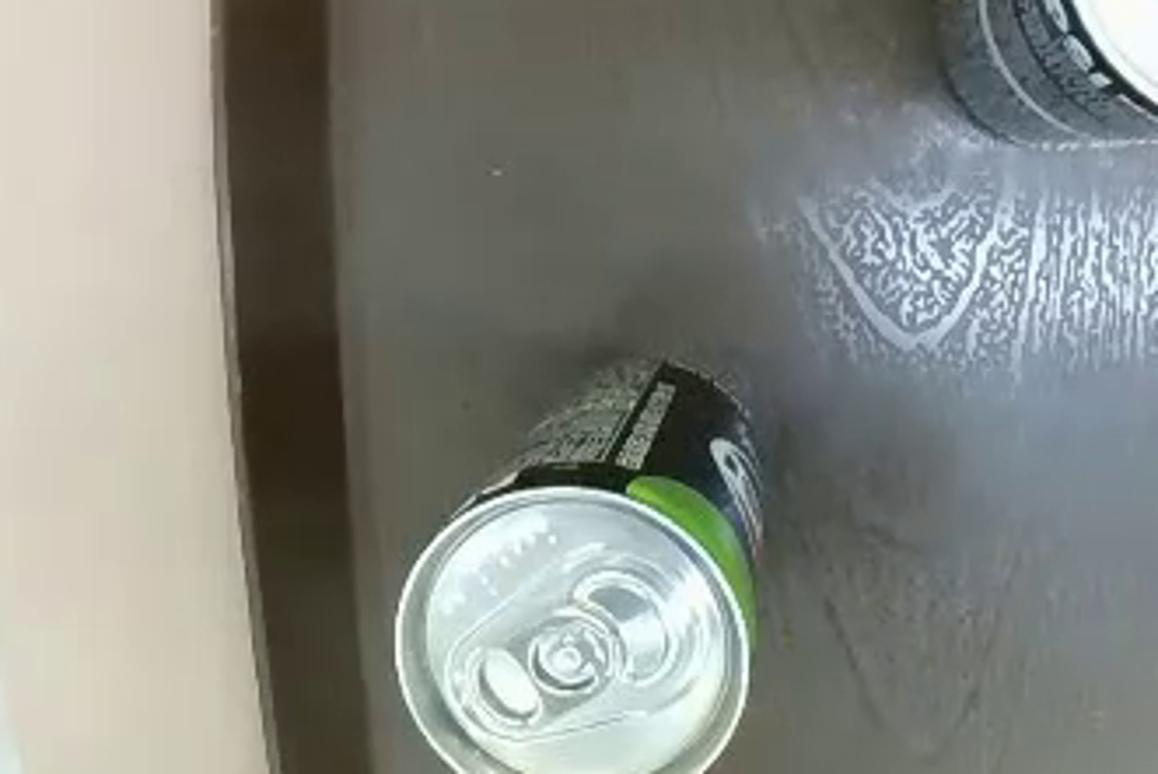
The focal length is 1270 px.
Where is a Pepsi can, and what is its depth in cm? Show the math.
Pixel: (575, 635)
Opposite edges: (404, 591), (753, 591)
Size in pixels = 753 − 404 = 349 px
True size ≈ 5.0 cm
Distance from the camera = focal length × true size / size in pixels = 1270 × 5.0 / 349 = 18.2 cm
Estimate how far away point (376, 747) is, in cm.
31.7
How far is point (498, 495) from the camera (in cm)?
17.6
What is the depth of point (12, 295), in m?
0.29
